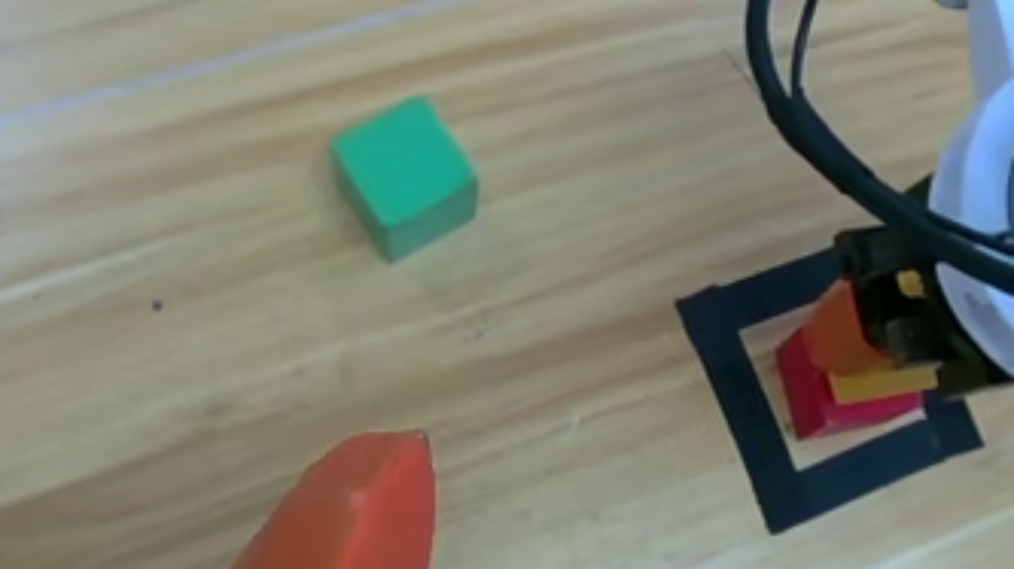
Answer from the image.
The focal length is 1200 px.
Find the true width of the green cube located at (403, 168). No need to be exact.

approximately 4 centimeters

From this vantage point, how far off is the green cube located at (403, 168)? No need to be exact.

approximately 44 centimeters

